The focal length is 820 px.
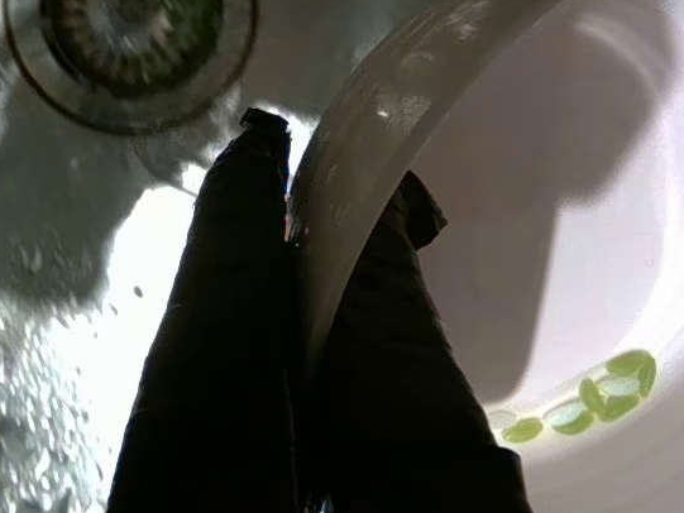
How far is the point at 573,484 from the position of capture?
193 millimetres

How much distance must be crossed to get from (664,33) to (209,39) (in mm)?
273

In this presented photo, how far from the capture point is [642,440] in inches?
7.76

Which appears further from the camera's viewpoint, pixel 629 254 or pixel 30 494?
pixel 30 494

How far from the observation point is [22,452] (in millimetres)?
425

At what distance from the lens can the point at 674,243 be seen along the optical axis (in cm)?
19.4

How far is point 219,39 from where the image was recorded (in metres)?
0.403

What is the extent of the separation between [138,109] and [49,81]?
0.150ft

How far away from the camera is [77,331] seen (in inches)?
16.55

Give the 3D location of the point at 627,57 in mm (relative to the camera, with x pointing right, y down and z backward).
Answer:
(56, -40, -173)

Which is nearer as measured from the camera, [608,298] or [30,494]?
[608,298]

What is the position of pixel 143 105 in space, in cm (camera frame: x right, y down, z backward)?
(-10.0, -7.6, -40.3)

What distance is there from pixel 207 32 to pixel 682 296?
10.84 inches

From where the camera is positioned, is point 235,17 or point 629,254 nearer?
point 629,254

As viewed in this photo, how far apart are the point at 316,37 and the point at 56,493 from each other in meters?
0.278

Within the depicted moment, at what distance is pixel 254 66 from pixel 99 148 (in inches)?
3.49

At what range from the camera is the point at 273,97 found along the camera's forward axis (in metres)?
0.416

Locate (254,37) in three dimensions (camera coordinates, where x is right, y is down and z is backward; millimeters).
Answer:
(-44, -110, -406)

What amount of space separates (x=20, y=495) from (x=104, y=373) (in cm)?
8.2

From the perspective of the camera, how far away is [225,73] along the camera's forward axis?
0.408m

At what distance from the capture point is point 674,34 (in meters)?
0.170
